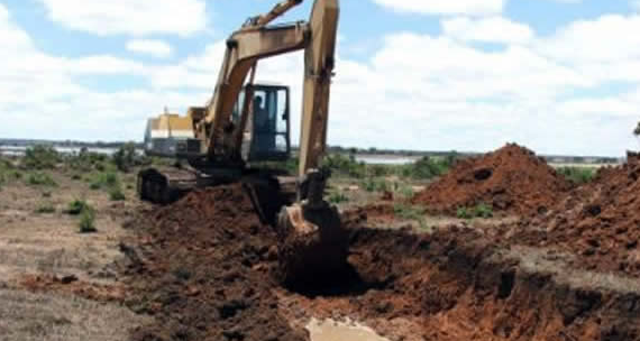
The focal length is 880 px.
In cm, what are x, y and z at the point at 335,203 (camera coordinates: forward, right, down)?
(2483, 43, 93)

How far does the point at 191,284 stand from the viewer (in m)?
13.4

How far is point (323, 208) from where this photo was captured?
45.2 ft

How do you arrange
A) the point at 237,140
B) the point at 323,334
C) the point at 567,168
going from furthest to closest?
1. the point at 567,168
2. the point at 237,140
3. the point at 323,334

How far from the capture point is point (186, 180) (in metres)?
22.2

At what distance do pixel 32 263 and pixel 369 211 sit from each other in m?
8.01

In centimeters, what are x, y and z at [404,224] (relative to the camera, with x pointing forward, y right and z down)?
(1736, 167, 107)

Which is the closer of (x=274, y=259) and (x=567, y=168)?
(x=274, y=259)

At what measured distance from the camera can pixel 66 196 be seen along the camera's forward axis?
28461 mm

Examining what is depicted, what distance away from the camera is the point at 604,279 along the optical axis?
1057cm

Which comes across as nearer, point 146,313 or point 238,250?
point 146,313

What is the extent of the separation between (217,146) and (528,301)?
12.3 metres

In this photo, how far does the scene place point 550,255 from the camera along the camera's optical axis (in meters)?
12.7

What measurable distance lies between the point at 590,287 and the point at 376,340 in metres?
3.21

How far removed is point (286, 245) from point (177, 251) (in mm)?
3380

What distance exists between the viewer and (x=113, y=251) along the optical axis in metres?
16.5

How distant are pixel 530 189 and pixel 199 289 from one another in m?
10.6

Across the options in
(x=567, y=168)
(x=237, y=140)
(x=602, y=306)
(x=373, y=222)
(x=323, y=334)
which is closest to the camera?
(x=602, y=306)

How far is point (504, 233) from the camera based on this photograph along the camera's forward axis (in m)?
15.2

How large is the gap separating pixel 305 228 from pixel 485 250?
9.06 ft

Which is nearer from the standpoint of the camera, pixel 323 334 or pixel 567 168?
pixel 323 334

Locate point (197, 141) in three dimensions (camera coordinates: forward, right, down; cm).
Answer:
(2312, -322, -75)

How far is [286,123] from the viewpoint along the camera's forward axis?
834 inches
